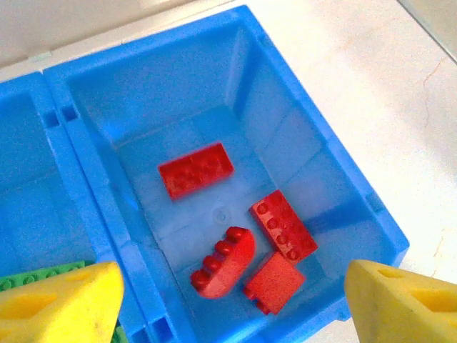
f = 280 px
Operator: Estimate the camera's range to the red lego brick seen at (273, 214). (Unit: cm) Number only.
Robot: 25.4
Operator: Work out how long the red lego brick seen at (273, 214) is. (Unit: cm) Number only.
Robot: 6.3
Operator: Looking at the picture, what's the actual width of the red lego brick seen at (273, 214), in cm? Number only.
Robot: 3.2
